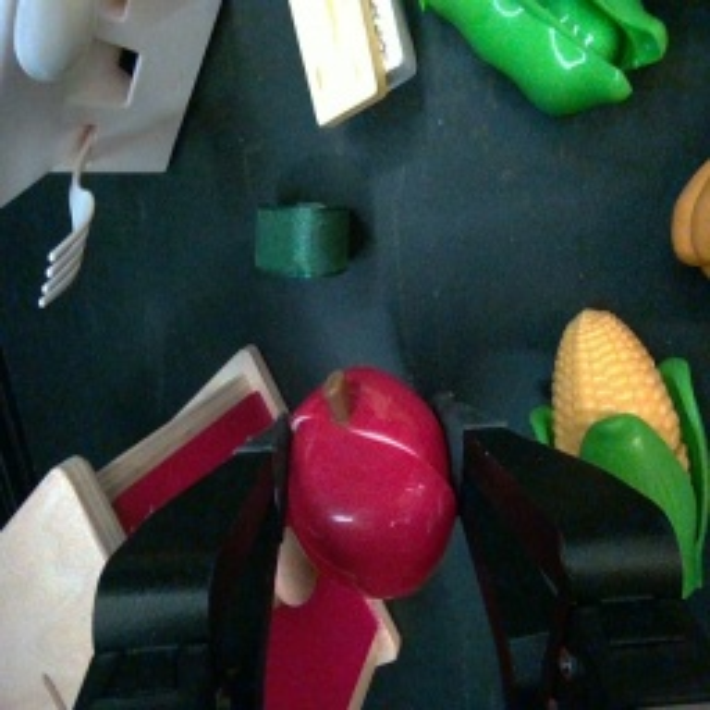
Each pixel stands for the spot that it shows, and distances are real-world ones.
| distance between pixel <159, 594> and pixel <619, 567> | 0.076 m |
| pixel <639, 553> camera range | 0.072 m |
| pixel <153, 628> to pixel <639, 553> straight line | 0.080 m |
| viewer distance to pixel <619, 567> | 0.072 m |
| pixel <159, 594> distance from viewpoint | 0.069 m |
